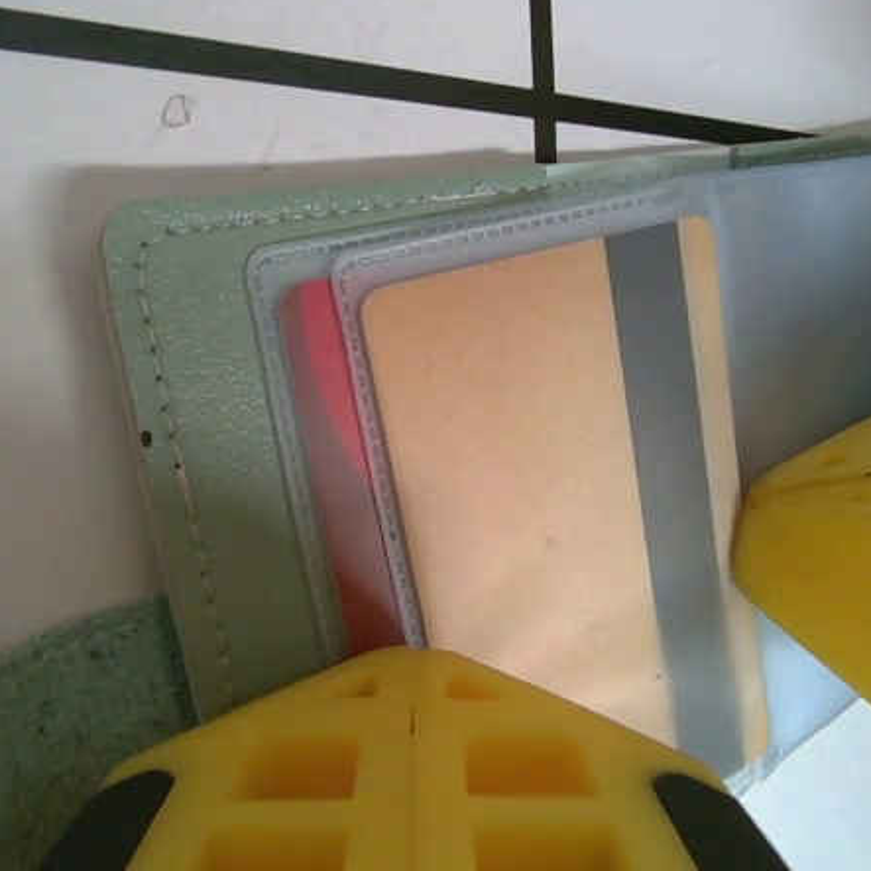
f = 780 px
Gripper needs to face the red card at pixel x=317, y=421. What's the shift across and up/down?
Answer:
1.1 cm to the left; 3.3 cm up
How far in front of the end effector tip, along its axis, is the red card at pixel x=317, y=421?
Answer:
0.7 cm
